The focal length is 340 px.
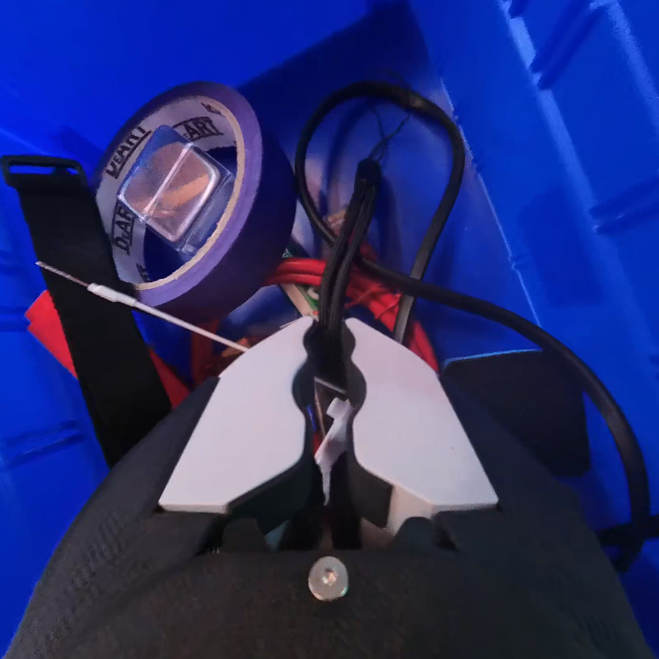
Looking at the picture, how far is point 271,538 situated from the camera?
111mm

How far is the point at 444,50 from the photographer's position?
14.8 centimetres

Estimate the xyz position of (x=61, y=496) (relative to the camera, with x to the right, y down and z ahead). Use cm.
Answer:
(-9.3, 5.9, 11.4)

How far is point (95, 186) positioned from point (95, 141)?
0.035 metres

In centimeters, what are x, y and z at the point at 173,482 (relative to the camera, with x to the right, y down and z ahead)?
(-3.1, 3.1, 6.6)

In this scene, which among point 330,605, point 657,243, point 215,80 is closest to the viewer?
point 330,605

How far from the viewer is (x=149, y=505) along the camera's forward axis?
0.061 meters

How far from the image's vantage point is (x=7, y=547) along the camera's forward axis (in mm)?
96

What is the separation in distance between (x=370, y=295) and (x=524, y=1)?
95 millimetres

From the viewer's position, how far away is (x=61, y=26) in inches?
5.02

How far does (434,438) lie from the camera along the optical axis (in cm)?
7.5

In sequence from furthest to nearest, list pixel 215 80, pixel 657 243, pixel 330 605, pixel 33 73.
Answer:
pixel 215 80, pixel 33 73, pixel 657 243, pixel 330 605

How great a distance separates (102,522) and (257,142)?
0.388 ft

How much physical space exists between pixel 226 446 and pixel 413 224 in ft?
0.424

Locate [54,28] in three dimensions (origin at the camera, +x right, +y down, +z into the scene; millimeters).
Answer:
(-98, -106, 128)

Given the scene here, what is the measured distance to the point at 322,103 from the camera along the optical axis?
0.152 m

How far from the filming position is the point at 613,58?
0.082 meters

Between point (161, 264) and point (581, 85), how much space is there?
17.6 cm

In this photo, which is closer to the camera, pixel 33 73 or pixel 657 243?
pixel 657 243

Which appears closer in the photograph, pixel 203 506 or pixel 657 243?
pixel 203 506

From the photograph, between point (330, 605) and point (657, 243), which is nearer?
point (330, 605)

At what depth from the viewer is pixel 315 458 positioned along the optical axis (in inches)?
5.03

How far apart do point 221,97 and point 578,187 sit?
12.8 centimetres
